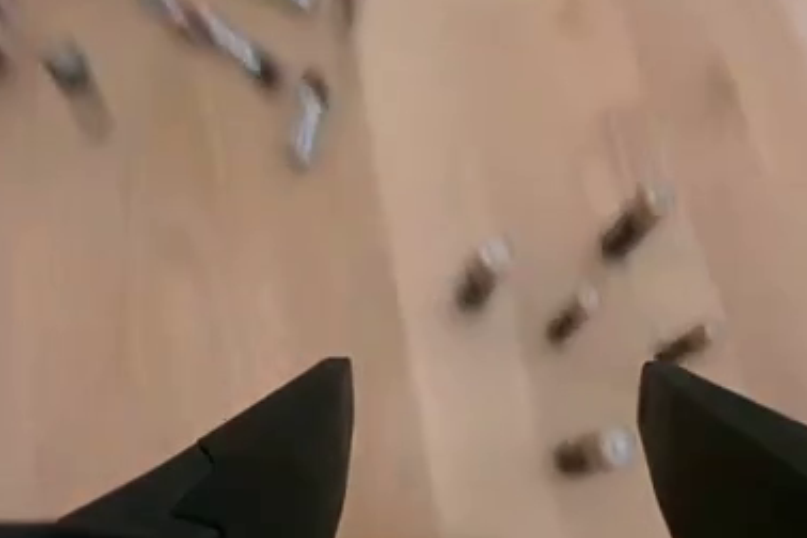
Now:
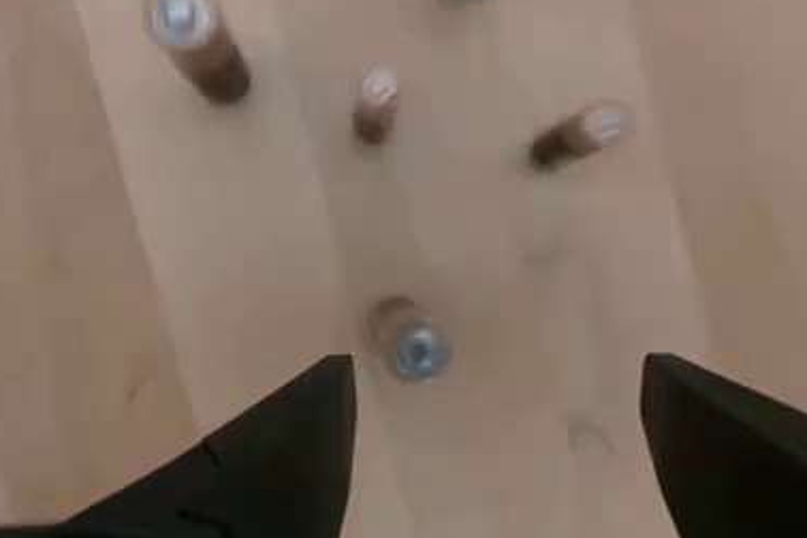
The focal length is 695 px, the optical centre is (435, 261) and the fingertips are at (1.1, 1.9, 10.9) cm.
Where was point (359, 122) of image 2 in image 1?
[555, 326]
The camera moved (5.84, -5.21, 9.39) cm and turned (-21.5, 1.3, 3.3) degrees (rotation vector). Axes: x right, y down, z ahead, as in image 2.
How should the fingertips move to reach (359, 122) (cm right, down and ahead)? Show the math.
Same point in image 1: (555, 326)
Lens distortion: small
Corrected for the turn = (555, 326) rotated by (21.5, -1.3, -3.3) degrees = (539, 53)
Shift in x = 539 - 359 = 180 px
Pixels from centre = 539 - 435 = 104 px
Depth = (focal length × move right - pixels from centre × move ahead) / shift = (695 × 5.84 - 104 × 9.39) / 180 = (4058.8 - 976.56) / 180 = 3082.24 / 180 = 17.1 cm
Right of the camera = (x - centre x) × depth / focal length = (359 - 435) × 17.1 / 695 = -1.9 cm
Down from the camera = (y - centre y) × depth / focal length = (122 - 261) × 17.1 / 695 = -3.4 cm
Offset = (right, down, depth) - fingertips = (-1.9, -3.4, 17.1) - (1.1, 1.9, 10.9) = (-3.0, -5.3, 6.2) cm
Would the fingertips close on that exact spot? no
